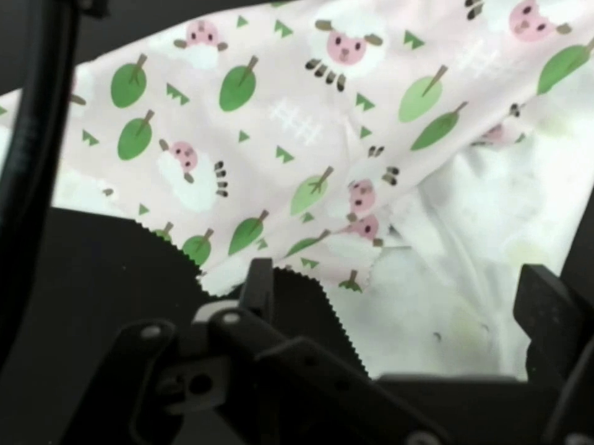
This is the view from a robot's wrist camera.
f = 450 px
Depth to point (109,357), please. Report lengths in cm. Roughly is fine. About 10 cm
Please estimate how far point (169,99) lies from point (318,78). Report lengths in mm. About 63 mm
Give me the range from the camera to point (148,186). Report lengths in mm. About 200 mm
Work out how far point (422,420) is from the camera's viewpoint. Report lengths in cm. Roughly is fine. About 7 cm
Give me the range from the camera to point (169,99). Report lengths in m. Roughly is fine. About 0.19 m
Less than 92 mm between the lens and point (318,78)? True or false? False
